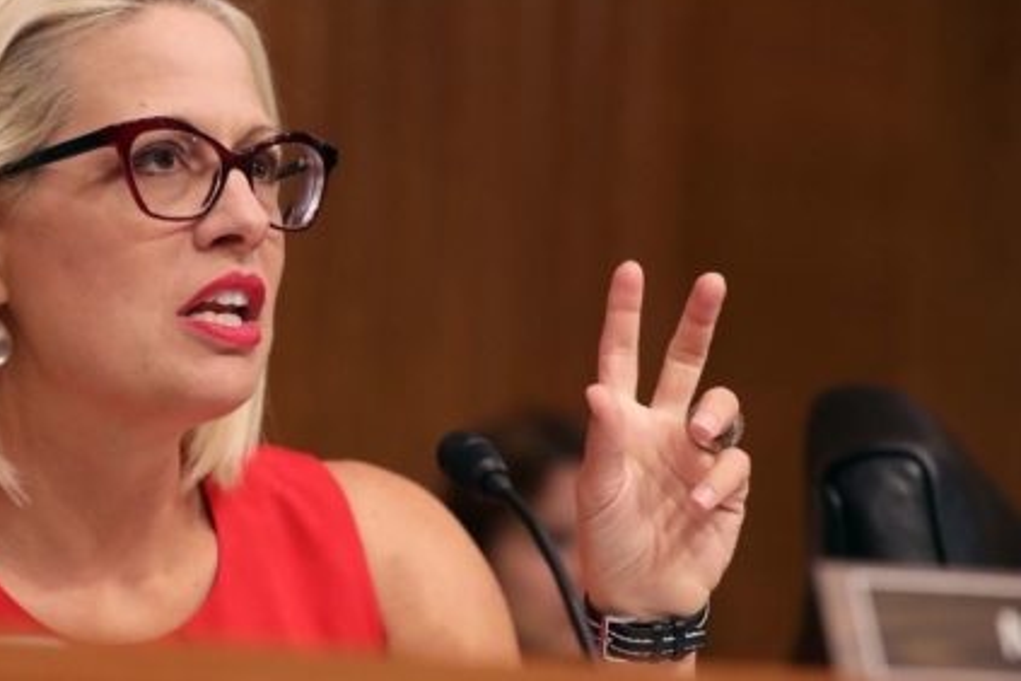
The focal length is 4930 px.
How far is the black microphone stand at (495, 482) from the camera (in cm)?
439.1
